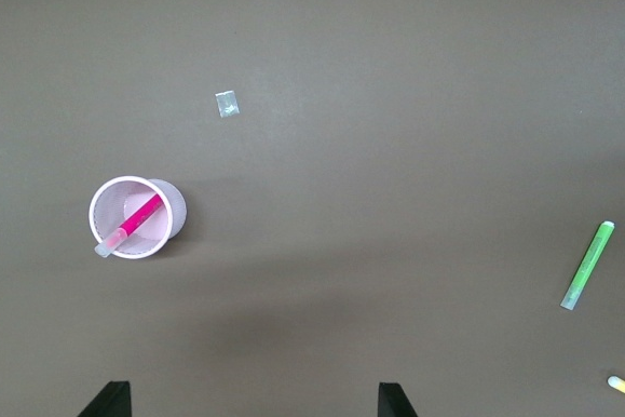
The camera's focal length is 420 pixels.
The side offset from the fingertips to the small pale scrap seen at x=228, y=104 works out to 0.060 metres left.
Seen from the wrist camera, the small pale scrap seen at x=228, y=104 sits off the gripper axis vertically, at 0.193 metres up.
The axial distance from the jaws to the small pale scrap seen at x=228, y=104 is 0.384 metres.
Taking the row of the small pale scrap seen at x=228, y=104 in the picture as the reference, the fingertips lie below it.
